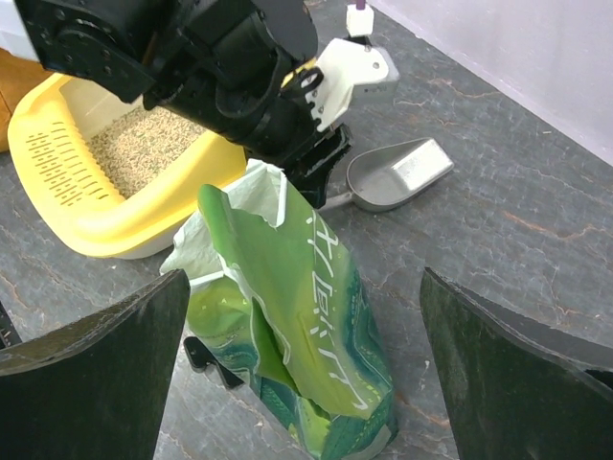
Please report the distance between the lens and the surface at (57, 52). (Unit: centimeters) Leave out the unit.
25
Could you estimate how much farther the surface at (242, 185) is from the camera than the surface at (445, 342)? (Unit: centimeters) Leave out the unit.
18
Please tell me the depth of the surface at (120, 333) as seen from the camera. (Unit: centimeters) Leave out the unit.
10
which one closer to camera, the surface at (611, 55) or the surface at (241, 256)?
surface at (241, 256)
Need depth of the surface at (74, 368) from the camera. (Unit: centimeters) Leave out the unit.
8
